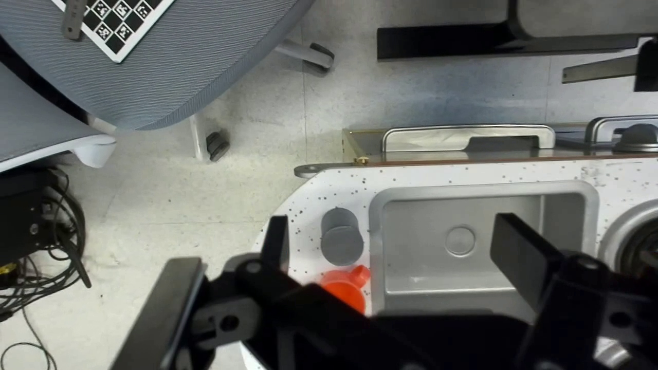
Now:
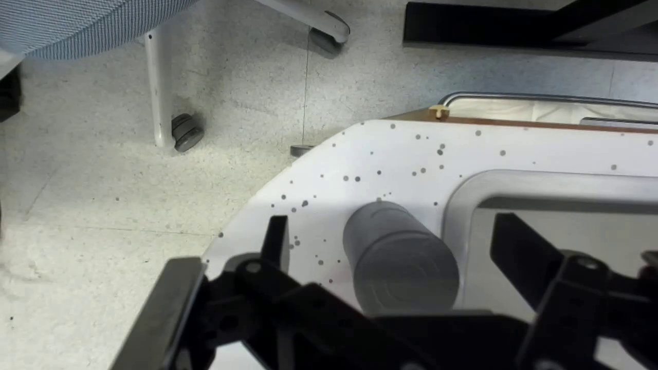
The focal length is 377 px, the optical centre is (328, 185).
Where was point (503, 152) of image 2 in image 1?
[394, 179]
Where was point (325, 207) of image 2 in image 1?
[311, 212]
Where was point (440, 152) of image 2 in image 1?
[363, 182]
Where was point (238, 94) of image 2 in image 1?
[252, 112]
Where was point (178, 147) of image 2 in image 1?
[212, 158]
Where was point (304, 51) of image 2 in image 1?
[300, 73]
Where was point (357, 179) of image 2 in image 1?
[324, 198]
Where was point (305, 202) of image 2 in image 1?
[301, 211]
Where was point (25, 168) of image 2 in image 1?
[98, 183]
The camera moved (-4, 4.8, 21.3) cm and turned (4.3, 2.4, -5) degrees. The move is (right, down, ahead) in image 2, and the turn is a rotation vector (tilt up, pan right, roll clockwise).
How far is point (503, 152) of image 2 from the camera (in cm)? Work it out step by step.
Match in image 1: (394, 179)
Lens distortion: small
With the camera's turn undone = (394, 179) rotated by (-4.3, -2.4, 5) degrees = (377, 212)
Shift in x = 377 - 503 = -126 px
Pixels from centre = 377 - 328 = 49 px
Depth = (focal length * move right - pixels from centre * move ahead) / shift = (377 * (-4) - 49 * 21.3) / (-126) = (-1508 - 1043.7) / (-126) = -2551.7 / (-126) = 20.3 cm
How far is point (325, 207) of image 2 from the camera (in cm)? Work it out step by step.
Match in image 1: (311, 212)
Lens distortion: small
With the camera's turn undone = (311, 212) rotated by (-4.3, -2.4, 5) degrees = (291, 238)
Shift in x = 291 - 325 = -34 px
Pixels from centre = 291 - 328 = -37 px
Depth = (focal length * move right - pixels from centre * move ahead) / shift = (377 * (-4) - (-37) * 21.3) / (-34) = (-1508 - (-788.1)) / (-34) = -719.9 / (-34) = 21.2 cm
